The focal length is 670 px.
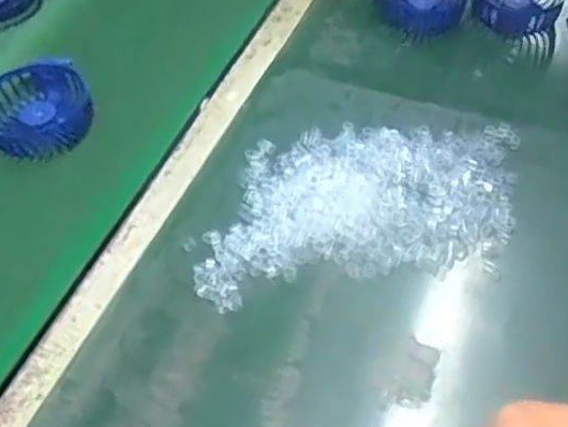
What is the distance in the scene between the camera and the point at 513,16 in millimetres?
605

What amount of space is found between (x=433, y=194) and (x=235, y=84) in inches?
8.56

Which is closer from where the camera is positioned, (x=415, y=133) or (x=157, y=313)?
(x=157, y=313)

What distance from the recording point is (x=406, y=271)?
459 mm

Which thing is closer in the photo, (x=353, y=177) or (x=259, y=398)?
(x=259, y=398)

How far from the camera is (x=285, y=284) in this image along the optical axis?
46.4 centimetres

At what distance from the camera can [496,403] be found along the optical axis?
0.398 m

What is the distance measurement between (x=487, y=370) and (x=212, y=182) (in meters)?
0.247

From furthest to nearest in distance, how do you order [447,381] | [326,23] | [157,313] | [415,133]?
1. [326,23]
2. [415,133]
3. [157,313]
4. [447,381]

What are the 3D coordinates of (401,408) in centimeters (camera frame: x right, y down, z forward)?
(7.2, 11.8, 40.2)

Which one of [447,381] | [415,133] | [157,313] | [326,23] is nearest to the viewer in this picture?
[447,381]

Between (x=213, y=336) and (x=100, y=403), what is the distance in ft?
0.252

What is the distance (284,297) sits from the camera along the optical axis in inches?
18.01

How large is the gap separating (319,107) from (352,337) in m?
0.221

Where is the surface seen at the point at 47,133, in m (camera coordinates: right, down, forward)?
(-0.189, -0.065, 0.583)

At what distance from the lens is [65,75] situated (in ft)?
1.999

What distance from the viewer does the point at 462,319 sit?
437mm

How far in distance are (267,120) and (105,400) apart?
9.88 inches

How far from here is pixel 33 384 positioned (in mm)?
443

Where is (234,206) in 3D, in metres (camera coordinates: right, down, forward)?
(-0.035, -0.005, 0.508)

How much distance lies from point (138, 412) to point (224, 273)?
0.105 metres

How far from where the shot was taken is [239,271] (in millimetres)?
470
